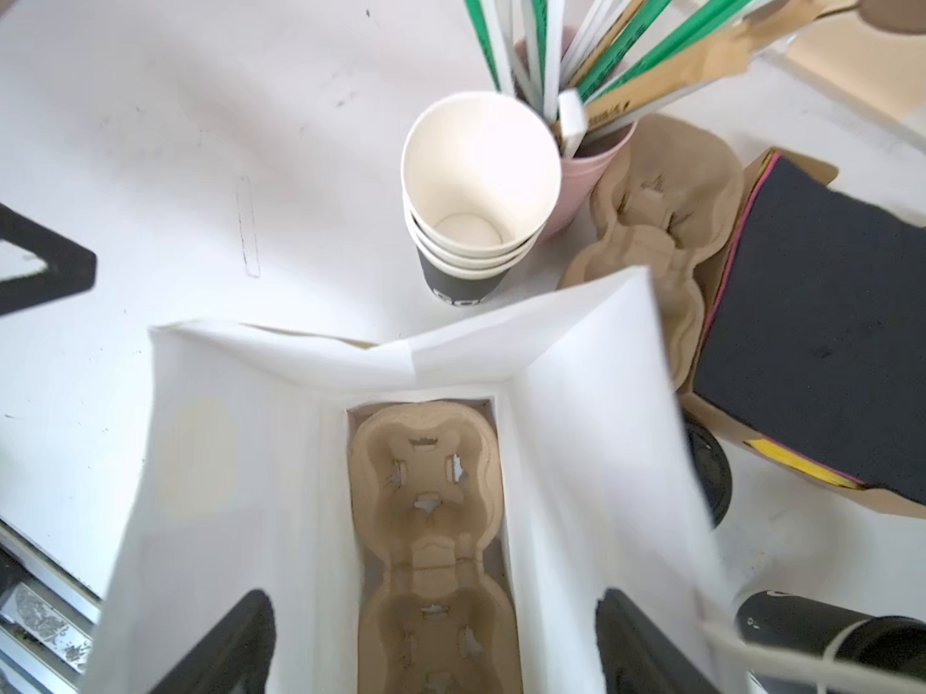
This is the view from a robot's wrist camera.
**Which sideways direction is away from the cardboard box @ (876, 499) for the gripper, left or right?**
Left

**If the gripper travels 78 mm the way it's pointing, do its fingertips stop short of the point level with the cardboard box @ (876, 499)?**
Yes

